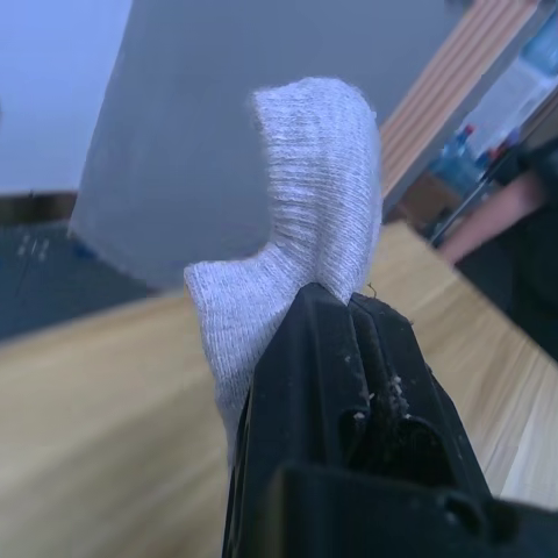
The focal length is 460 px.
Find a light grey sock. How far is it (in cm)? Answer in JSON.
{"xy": [316, 122], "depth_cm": 10.1}
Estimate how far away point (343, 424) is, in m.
0.061
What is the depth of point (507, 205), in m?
0.902
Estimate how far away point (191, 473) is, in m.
0.236
